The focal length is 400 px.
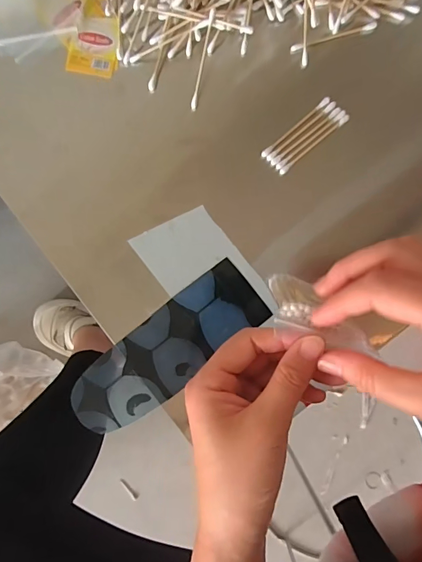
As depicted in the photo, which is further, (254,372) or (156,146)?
(156,146)

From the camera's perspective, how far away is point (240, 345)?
24.3 cm

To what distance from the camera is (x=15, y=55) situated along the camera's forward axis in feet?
1.094

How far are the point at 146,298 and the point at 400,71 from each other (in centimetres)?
34.2

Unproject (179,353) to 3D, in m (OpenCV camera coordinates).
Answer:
(-0.026, 0.059, 0.326)

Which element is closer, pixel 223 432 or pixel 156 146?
pixel 223 432

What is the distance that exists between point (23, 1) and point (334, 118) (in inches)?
10.81

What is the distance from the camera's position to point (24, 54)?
334 mm

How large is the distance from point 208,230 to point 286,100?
0.176 m

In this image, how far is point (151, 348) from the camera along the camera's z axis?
1.068 ft

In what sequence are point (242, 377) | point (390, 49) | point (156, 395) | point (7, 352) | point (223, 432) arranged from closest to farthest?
point (223, 432), point (242, 377), point (156, 395), point (390, 49), point (7, 352)

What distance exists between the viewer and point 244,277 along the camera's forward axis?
12.79 inches

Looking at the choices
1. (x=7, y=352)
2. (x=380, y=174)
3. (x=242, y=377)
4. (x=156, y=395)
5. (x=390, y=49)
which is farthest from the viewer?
(x=7, y=352)

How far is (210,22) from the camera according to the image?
309mm

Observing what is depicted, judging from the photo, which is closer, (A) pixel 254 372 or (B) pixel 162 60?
(A) pixel 254 372

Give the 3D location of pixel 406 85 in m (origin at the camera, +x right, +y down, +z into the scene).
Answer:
(0.200, -0.200, 0.411)

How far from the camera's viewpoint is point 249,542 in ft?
0.689

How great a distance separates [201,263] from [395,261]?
0.519 ft

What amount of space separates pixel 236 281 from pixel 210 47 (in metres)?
0.195

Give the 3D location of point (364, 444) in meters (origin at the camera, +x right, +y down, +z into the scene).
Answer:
(0.297, 0.318, 0.780)

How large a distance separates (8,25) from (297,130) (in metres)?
0.256

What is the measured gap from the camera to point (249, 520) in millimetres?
210

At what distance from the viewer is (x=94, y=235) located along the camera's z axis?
1.081 ft
